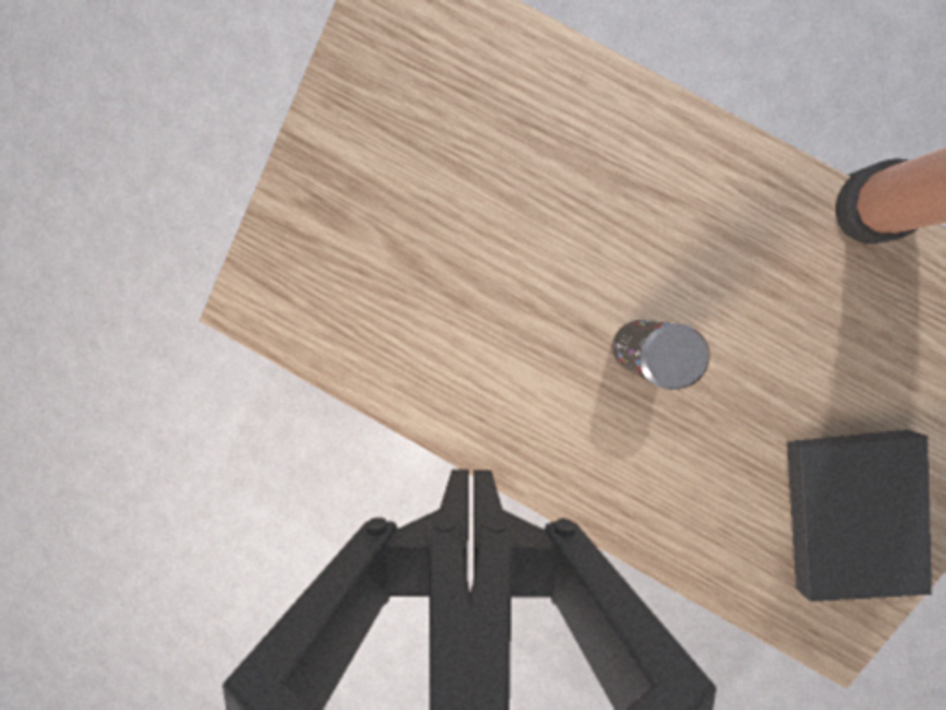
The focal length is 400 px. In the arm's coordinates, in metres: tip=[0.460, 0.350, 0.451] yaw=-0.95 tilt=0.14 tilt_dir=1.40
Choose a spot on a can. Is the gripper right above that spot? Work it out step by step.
Can: at (662, 352)
Spot straight below the gripper: (502, 347)
Offset right in the picture ≈ 0.157 m
Offset up in the picture ≈ 0.012 m
Picture right, in the arm's axes = (cos(yaw), sin(yaw)) = (cos(-0.95), sin(-0.95)) = (0.582, -0.813)
Picture up, in the arm's axes = (-sin(yaw), cos(yaw)) = (0.813, 0.582)
Move = offset right * picture right + offset up * picture up = 0.157 * (0.582, -0.813) + 0.012 * (0.813, 0.582) = (0.101, -0.121) m
Target = tip + move = (0.460, 0.350) + (0.101, -0.121) = (0.561, 0.229) m
Length of the move = sqrt(0.101^2 + (-0.121)^2) = 0.158 m
Lined up (within 0.02 m)? 0.158 >= 0.02, so no
